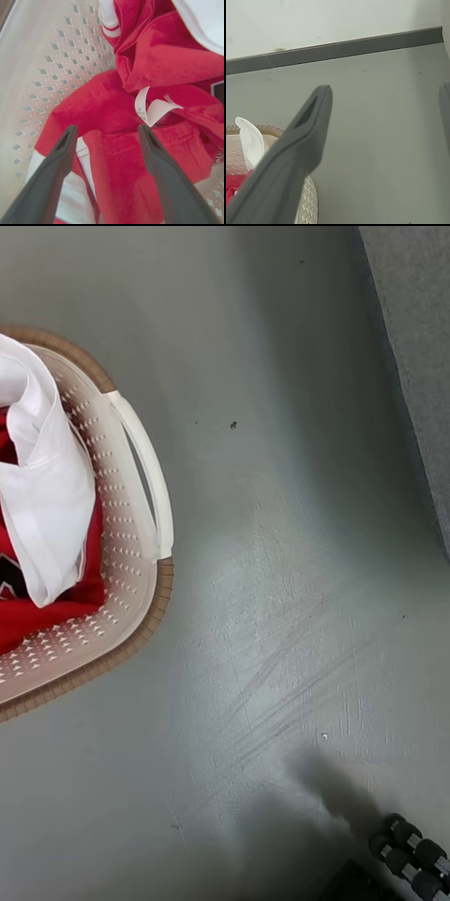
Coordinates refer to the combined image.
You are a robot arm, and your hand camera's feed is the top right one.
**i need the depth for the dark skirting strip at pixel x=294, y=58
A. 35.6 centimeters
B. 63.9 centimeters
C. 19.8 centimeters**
B.

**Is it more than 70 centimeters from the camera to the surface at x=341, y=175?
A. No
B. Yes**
A.

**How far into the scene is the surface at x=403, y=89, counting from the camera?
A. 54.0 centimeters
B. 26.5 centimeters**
A.

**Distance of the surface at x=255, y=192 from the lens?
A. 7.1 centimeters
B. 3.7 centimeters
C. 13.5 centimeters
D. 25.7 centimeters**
A.

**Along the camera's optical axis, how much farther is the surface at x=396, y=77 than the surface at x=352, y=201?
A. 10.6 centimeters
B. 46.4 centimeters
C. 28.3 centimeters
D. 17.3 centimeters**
A.

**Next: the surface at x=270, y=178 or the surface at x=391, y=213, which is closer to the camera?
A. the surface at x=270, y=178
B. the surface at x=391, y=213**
A.

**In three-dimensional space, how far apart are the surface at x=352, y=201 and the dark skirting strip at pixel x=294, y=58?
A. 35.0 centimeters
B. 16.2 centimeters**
A.

